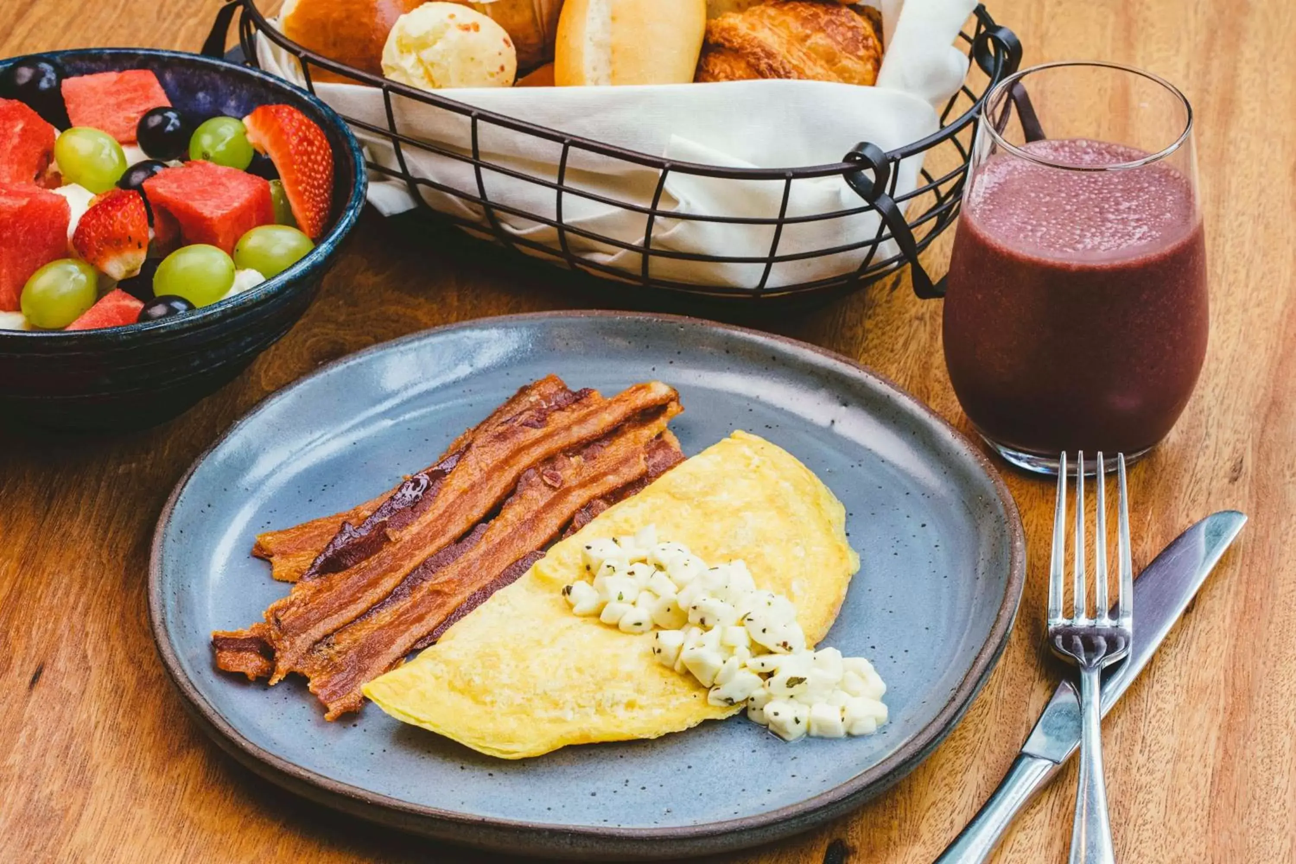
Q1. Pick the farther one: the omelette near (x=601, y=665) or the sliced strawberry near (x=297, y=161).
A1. The sliced strawberry

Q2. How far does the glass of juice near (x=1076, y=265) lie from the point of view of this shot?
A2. 58.5cm

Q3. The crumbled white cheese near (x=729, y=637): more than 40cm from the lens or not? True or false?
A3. True

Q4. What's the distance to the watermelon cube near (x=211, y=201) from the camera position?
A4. 61.6cm

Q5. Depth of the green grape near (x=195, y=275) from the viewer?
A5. 59.5cm

